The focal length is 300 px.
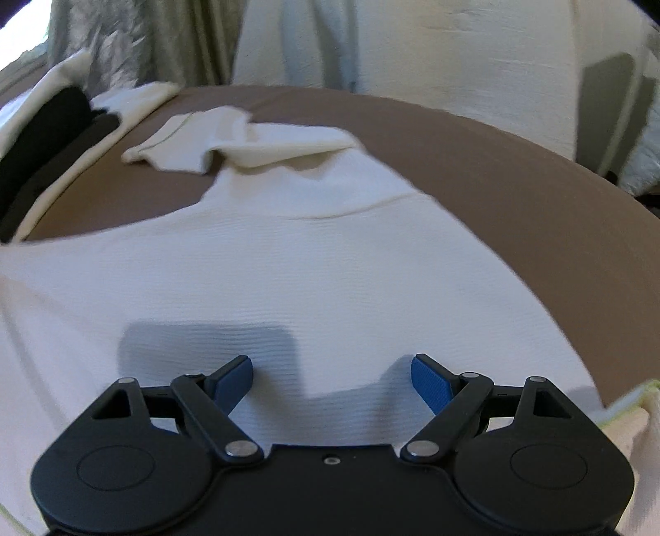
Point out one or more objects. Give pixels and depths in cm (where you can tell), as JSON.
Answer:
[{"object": "pale yellow-edged cloth", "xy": [635, 417]}, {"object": "white wall", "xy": [454, 62], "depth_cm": 41.4}]

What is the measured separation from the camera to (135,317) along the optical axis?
0.525ft

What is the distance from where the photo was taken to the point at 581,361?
13.7 centimetres

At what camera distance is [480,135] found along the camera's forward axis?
30.4 centimetres

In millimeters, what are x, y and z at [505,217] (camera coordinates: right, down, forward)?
(144, -57, 213)

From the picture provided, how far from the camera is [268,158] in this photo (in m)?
0.244

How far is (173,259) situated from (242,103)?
31.0 cm

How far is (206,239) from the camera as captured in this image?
0.199 metres

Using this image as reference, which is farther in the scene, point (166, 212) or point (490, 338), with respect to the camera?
point (166, 212)

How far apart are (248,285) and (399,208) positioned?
0.393 feet

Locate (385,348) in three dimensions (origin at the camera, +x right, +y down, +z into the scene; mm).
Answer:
(29, 31, 150)

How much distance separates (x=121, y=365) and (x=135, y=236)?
4.50 inches

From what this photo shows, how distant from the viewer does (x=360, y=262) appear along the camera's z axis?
0.605ft

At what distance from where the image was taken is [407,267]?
0.597ft

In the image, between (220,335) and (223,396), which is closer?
(223,396)

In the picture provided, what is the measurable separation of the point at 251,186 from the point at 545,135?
538 millimetres

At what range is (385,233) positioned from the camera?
0.199 meters
